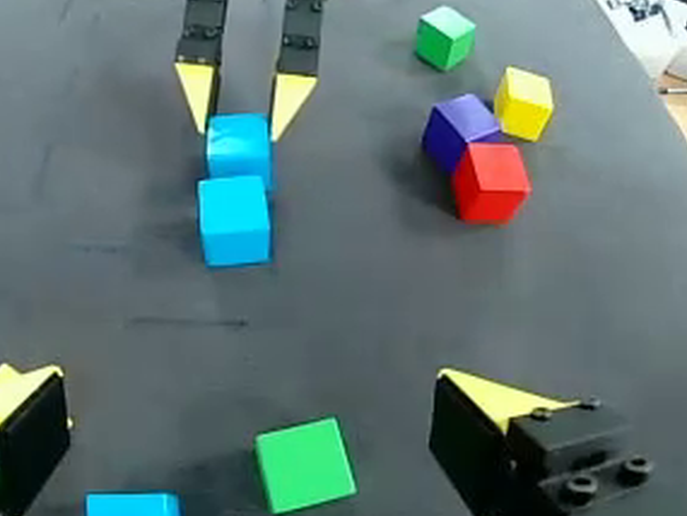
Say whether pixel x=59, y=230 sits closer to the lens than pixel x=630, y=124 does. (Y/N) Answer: Y
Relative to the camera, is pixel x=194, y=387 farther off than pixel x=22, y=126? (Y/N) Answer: N
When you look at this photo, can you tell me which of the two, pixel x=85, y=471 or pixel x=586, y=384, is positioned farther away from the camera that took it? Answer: Pixel x=586, y=384
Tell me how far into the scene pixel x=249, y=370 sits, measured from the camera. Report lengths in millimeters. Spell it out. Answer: Two hundred fifteen millimetres
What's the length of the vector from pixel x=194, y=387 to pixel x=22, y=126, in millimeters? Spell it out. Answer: One hundred ninety-eight millimetres
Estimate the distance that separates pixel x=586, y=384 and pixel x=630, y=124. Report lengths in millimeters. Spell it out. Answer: Two hundred seventeen millimetres
